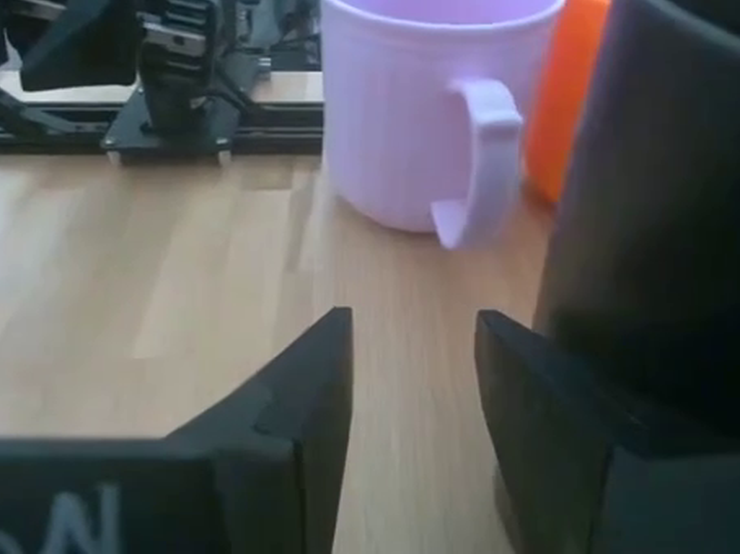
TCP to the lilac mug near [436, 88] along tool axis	7.7 centimetres.
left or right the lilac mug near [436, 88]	Right.
